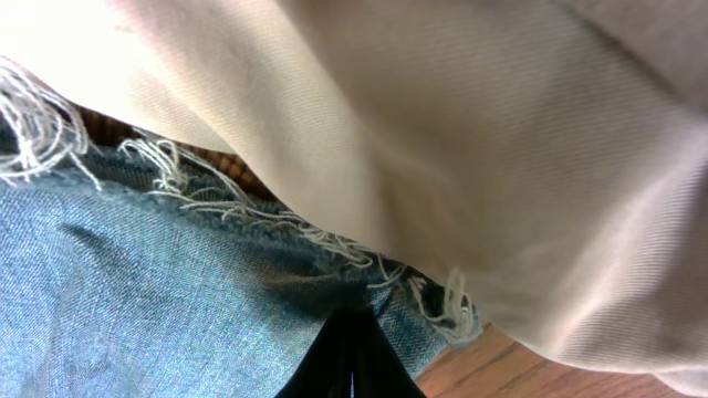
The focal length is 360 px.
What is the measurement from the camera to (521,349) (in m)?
0.096

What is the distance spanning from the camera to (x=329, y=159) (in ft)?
0.217

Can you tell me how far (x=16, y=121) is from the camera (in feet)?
0.235

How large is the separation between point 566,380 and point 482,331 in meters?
0.035

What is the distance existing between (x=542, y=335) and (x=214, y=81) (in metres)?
0.069

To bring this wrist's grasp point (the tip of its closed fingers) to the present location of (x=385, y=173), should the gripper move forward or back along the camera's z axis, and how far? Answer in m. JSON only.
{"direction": "back", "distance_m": 0.029}

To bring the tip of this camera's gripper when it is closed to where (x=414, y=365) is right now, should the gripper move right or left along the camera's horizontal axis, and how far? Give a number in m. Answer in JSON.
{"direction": "right", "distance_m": 0.018}

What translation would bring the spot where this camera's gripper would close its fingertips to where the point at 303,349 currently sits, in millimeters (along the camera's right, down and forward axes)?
(-13, 8, 7)

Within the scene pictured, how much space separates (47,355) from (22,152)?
7.4cm

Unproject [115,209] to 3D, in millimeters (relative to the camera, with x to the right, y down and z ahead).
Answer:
(-55, 3, 84)

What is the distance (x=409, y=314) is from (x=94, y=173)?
0.268 ft

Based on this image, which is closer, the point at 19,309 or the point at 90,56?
the point at 90,56

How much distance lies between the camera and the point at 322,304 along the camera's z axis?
9.4 centimetres

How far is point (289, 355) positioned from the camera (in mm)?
103

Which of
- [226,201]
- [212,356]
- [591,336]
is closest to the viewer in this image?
[591,336]

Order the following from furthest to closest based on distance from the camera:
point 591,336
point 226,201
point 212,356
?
point 212,356 > point 226,201 > point 591,336

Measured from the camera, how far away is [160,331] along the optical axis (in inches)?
3.99

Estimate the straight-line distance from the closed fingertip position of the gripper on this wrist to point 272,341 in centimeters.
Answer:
2.3

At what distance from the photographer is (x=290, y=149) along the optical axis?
6.5 centimetres

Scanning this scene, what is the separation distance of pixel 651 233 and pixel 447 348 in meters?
0.063

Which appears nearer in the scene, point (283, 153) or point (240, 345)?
point (283, 153)

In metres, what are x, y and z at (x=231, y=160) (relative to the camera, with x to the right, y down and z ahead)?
(-0.026, -0.008, 0.078)

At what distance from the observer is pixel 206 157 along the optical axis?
7.9 cm

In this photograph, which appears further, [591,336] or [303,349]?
[303,349]

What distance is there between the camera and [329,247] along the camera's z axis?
8.6 centimetres

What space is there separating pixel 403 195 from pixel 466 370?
6.7cm

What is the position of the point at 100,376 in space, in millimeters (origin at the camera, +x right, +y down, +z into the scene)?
(-82, 59, 117)
